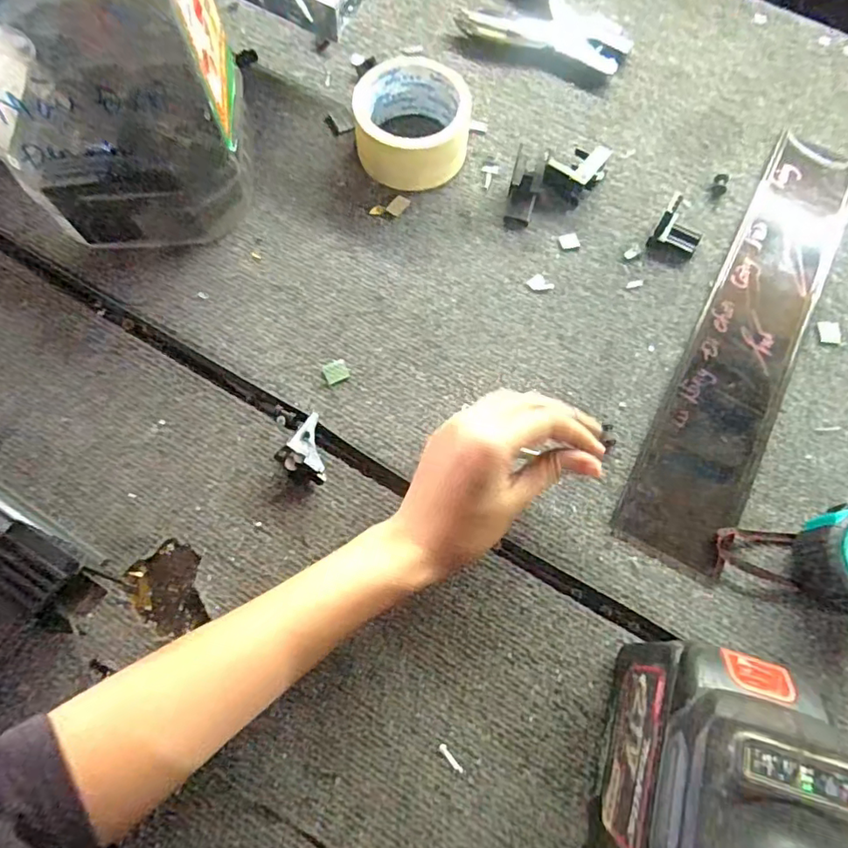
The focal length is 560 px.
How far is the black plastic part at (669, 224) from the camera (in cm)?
43.7
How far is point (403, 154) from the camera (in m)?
0.434
